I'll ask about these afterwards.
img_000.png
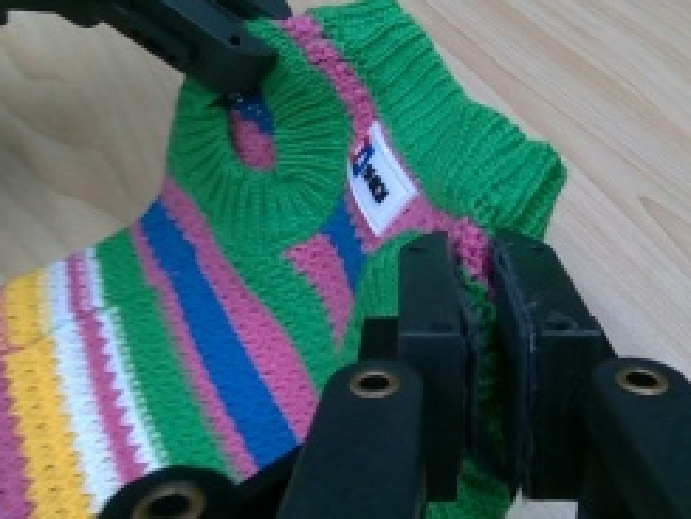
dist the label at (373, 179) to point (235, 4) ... 6.7 cm.
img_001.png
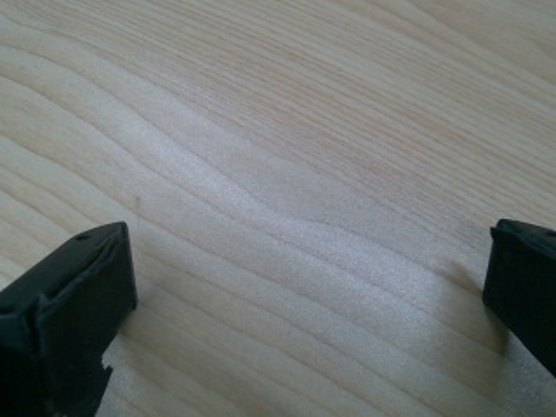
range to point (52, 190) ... 11.3 cm.
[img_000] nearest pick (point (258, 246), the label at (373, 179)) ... The label at (373, 179).
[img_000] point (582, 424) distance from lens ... 7.4 cm.
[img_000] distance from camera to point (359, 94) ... 16.6 cm.
